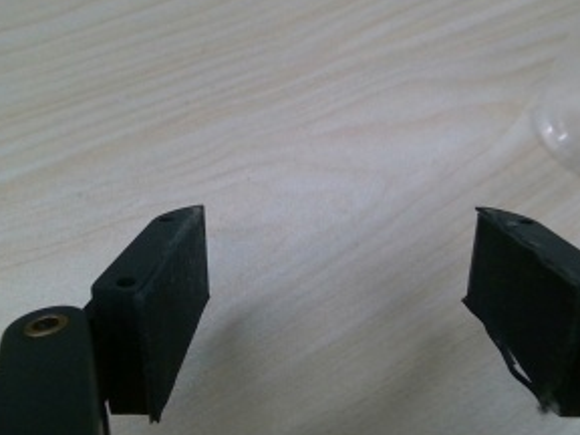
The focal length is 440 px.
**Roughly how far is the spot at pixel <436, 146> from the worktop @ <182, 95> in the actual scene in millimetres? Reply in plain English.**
Straight-line distance, the spot at pixel <436, 146> to the worktop @ <182, 95>: 89 mm.

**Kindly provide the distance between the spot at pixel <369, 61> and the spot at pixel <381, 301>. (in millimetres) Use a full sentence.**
Going straight from the spot at pixel <369, 61> to the spot at pixel <381, 301> covers 93 mm.

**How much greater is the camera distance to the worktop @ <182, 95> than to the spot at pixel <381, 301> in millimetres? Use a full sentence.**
The distance from the camera to the worktop @ <182, 95> exceeds that to the spot at pixel <381, 301> by 39 mm.

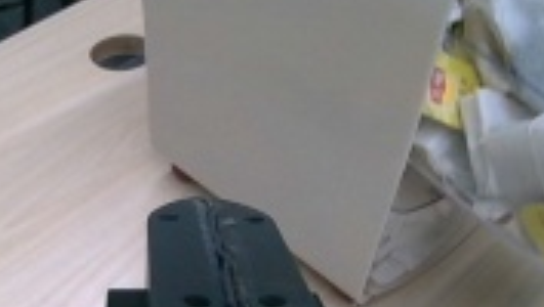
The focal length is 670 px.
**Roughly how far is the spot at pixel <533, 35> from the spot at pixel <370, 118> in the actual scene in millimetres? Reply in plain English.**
Straight-line distance, the spot at pixel <533, 35> to the spot at pixel <370, 118>: 63 mm.

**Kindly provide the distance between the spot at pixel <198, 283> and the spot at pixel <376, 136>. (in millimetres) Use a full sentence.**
Going straight from the spot at pixel <198, 283> to the spot at pixel <376, 136> covers 191 mm.

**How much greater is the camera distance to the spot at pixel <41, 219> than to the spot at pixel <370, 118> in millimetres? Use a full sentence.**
The distance from the camera to the spot at pixel <41, 219> exceeds that to the spot at pixel <370, 118> by 106 mm.

